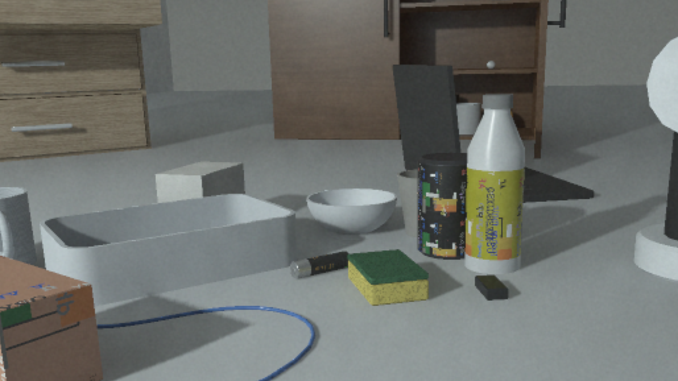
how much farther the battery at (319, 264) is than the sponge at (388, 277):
9.1 centimetres
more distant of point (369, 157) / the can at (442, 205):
point (369, 157)
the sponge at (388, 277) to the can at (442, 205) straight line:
15.6 centimetres
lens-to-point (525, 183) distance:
111.4 centimetres
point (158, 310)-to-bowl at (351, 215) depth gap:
21.5 centimetres
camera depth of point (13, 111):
161.0 centimetres
